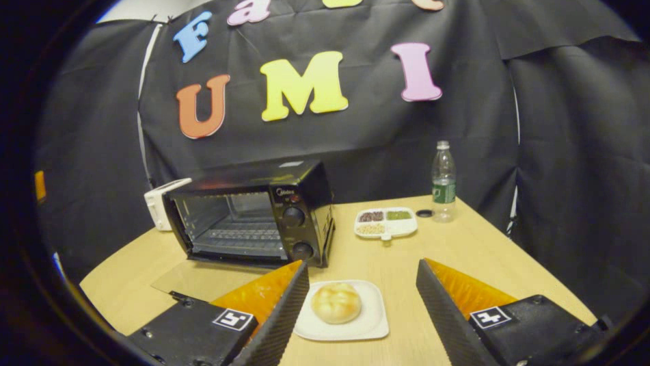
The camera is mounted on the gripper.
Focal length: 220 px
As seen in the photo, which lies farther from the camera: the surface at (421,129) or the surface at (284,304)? Probably the surface at (421,129).
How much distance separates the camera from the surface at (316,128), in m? Roughly 0.826 m.
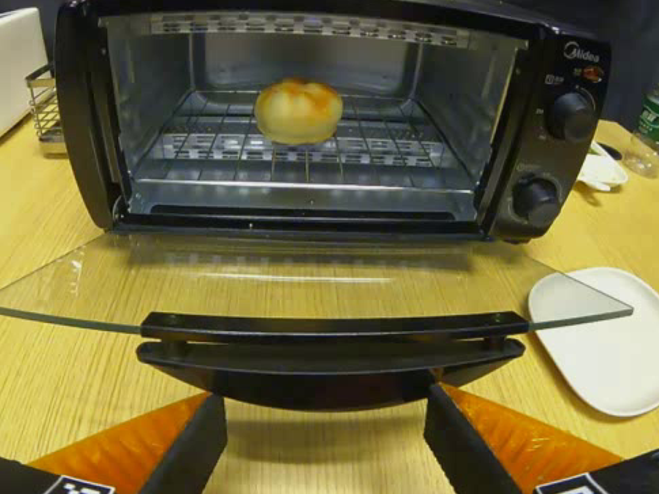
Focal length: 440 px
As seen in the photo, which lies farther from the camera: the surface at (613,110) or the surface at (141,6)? Probably the surface at (613,110).
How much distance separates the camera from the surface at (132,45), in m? Roughly 0.217 m.
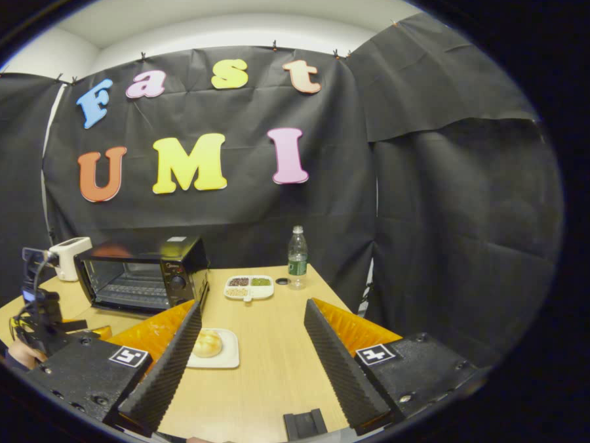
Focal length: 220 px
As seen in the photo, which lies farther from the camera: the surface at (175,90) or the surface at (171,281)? Probably the surface at (175,90).
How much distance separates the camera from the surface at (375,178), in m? Roughly 1.038 m.
